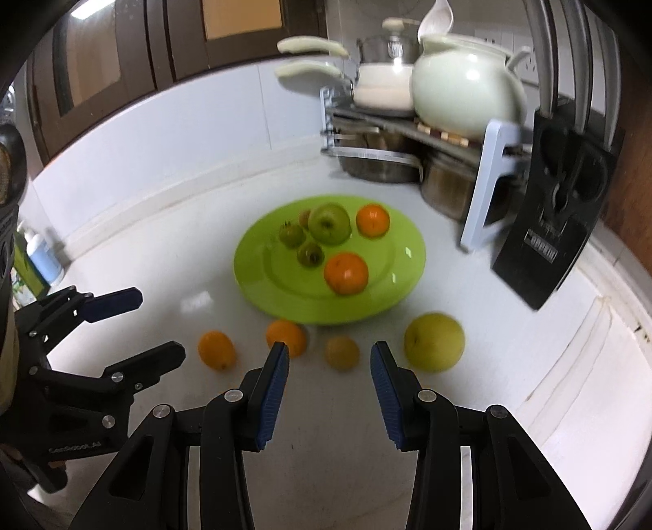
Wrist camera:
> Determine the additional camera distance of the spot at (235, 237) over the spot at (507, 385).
Close to 17.4 cm.
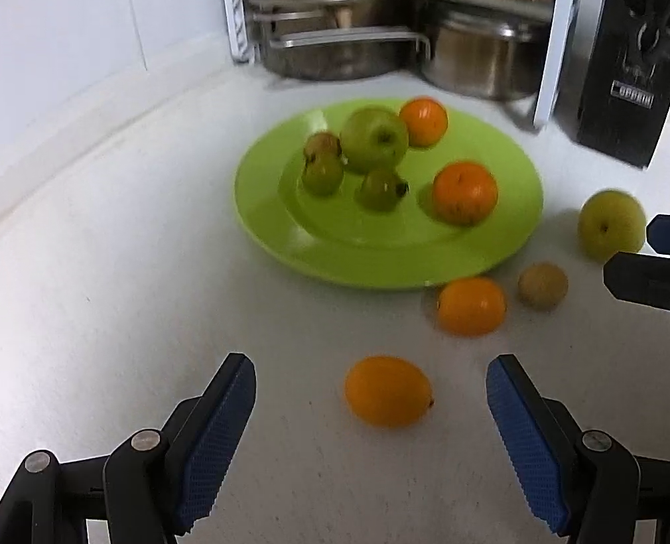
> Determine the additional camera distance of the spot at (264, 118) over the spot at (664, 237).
Close to 24.6 cm.
